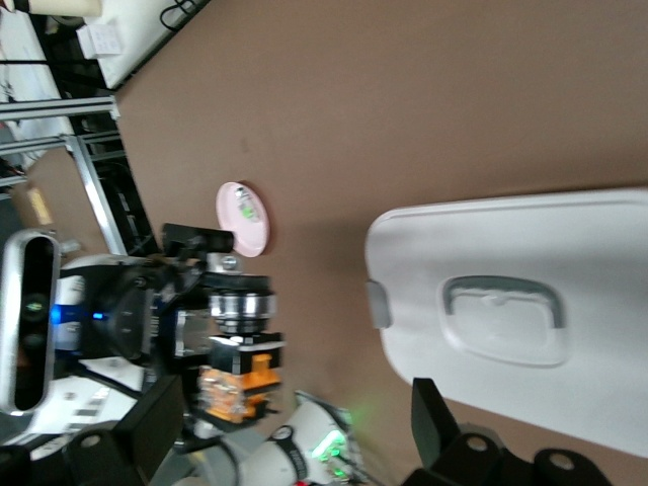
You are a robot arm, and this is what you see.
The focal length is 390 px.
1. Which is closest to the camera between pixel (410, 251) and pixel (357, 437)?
Pixel (410, 251)
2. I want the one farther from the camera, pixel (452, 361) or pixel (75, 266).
Pixel (452, 361)
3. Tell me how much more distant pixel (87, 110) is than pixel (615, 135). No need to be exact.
86 cm
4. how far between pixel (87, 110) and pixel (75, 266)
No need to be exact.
123 cm
